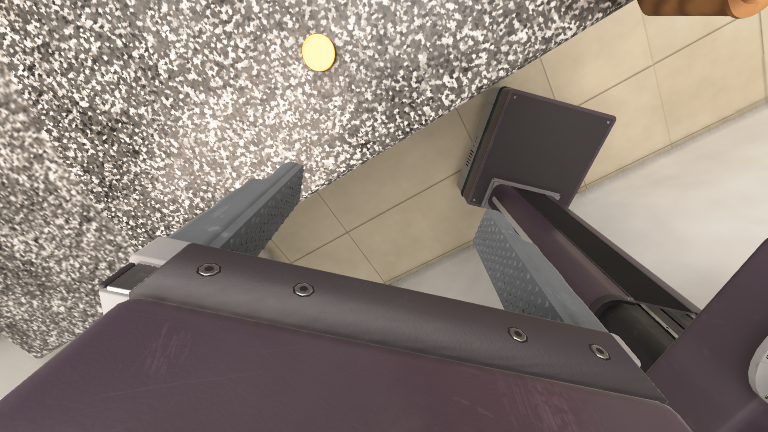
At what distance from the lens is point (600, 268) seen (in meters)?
0.650

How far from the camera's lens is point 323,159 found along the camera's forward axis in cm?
44.2

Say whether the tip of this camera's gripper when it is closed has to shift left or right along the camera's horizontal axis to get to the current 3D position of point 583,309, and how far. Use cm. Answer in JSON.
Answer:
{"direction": "right", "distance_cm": 6.5}

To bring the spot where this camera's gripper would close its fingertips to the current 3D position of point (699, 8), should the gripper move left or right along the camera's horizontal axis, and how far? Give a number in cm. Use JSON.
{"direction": "right", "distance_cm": 29.0}

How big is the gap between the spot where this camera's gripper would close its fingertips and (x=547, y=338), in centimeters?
12.3

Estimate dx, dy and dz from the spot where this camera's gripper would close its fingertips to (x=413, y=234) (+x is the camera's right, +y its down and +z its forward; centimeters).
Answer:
(14.3, 9.9, 133.7)

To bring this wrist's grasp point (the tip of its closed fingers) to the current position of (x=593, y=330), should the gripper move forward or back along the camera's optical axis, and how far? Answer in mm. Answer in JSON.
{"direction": "back", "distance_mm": 106}

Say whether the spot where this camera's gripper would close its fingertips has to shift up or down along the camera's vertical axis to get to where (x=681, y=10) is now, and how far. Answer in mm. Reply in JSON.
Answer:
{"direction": "up", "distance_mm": 198}

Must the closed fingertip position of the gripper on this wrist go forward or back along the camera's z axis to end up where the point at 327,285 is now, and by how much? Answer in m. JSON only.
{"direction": "back", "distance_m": 0.115}

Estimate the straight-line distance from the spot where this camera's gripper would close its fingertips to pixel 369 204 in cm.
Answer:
127.7

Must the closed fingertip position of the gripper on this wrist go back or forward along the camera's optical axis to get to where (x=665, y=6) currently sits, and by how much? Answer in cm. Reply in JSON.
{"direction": "forward", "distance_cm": 13.3}

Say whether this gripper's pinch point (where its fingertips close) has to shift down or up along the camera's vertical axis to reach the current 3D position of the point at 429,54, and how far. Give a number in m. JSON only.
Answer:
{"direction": "up", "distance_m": 0.196}

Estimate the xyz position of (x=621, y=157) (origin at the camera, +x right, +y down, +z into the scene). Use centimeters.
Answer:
(104.3, -25.7, 133.6)

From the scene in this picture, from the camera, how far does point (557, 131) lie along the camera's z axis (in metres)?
1.062

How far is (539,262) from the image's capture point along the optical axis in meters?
0.132

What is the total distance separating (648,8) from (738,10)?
0.336 feet

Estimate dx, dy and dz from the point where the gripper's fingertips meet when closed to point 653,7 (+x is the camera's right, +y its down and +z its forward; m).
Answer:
(0.290, -0.222, 0.148)

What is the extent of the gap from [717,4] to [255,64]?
0.474 metres

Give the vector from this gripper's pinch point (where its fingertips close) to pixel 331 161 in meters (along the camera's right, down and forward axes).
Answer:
(-0.081, -0.073, 0.258)
